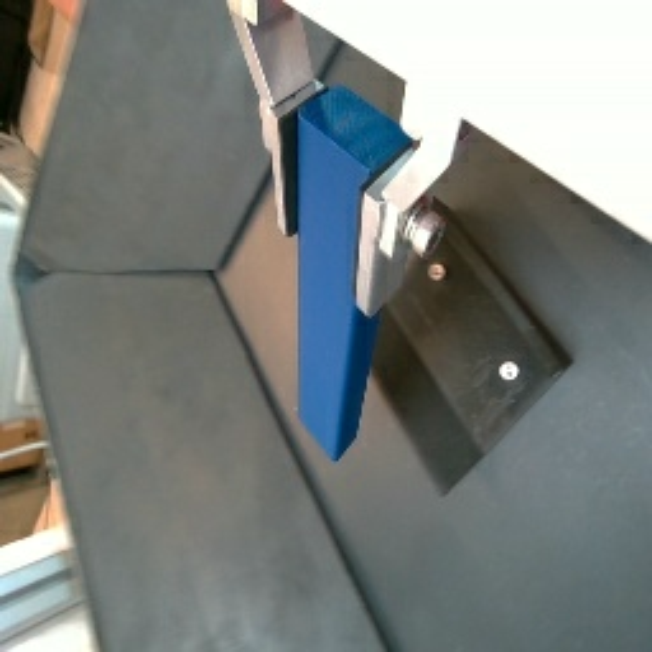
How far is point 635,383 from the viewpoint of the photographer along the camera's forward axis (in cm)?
24.4

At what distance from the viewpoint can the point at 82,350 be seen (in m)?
0.439

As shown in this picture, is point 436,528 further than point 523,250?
Yes

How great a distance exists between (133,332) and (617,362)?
445 millimetres

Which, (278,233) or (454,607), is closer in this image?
(454,607)

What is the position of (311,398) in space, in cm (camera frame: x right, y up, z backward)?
(-0.3, -2.8, -20.6)

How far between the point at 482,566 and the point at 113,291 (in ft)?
1.439

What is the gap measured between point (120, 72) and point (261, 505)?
348 millimetres

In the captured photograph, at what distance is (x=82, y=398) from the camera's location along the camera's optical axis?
418 millimetres

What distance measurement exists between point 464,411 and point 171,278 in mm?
349

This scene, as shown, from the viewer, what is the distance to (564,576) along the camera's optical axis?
0.265 metres

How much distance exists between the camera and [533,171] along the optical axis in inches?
10.98

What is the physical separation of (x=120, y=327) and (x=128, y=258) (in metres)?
0.064

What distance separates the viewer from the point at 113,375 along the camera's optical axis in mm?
427

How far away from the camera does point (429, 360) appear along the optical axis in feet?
1.032

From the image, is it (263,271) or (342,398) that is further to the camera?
(263,271)

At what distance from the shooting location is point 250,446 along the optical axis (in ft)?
1.305

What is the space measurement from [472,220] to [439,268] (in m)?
0.037

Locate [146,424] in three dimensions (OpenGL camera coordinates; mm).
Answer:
(-177, -76, -407)

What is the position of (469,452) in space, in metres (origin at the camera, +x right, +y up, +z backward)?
(0.111, -0.069, -0.290)

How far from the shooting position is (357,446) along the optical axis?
36.1cm

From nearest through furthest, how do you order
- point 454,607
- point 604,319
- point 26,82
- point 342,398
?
point 342,398 < point 604,319 < point 454,607 < point 26,82

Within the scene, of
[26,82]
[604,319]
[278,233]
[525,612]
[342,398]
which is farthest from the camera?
[26,82]
